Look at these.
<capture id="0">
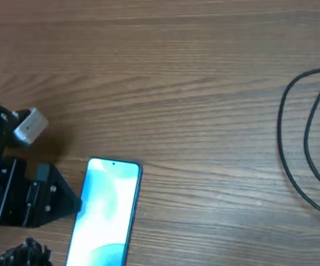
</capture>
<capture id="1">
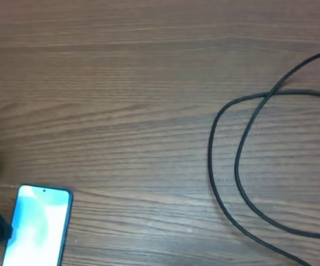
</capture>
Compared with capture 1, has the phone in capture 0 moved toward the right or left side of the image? right
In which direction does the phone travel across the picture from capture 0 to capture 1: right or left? left
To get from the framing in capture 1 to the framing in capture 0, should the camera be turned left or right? left
